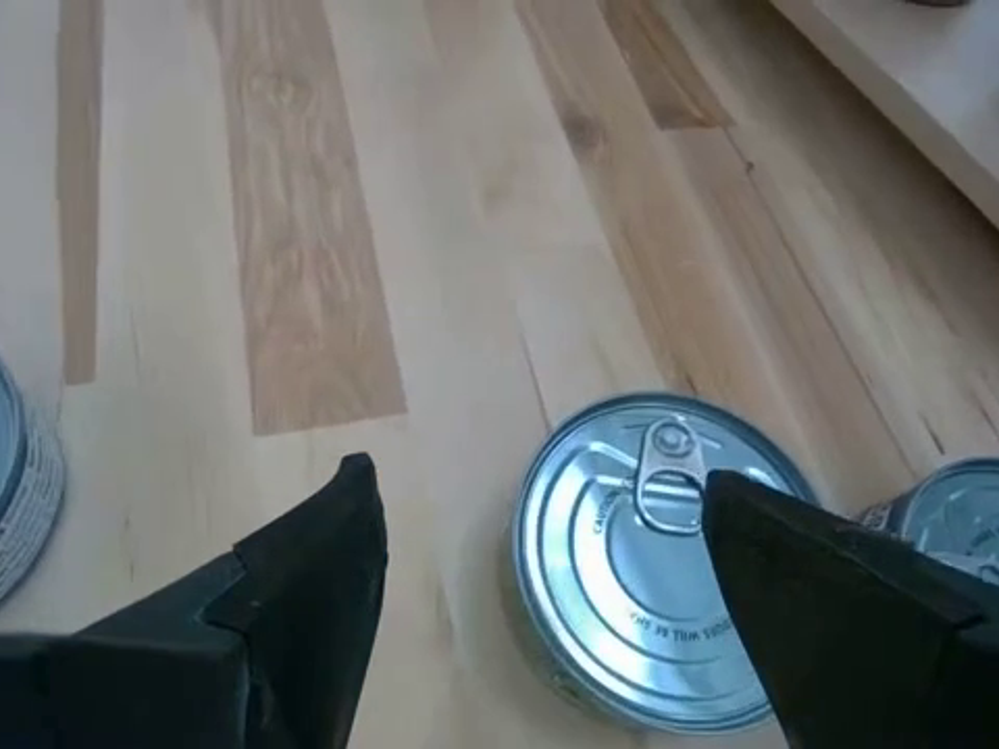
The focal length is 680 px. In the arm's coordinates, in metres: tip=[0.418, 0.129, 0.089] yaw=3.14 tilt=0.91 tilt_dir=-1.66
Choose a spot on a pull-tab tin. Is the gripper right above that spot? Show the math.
Pull-tab tin: pixel (637, 529)
Where the gripper would land: (493, 614)
Error right in the picture ≈ 0.033 m
Error up in the picture ≈ 0.015 m
Picture right, in the arm's axes = (cos(yaw), sin(yaw)) = (cos(3.14), sin(3.14)) = (-1.000, 0.002)
Picture up, in the arm's axes = (-sin(yaw), cos(yaw)) = (-0.002, -1.000)
Move = error right · picture right + error up · picture up = 0.033 · (-1.000, 0.002) + 0.015 · (-0.002, -1.000) = (-0.033, -0.015) m
New position = tip + move = (0.418, 0.129) + (-0.033, -0.015) = (0.385, 0.114) m
Distance to move = √((-0.033)² + (-0.015)²) = 0.036 m
Lined up (within 0.02 m)? 0.036 ≥ 0.02, so no
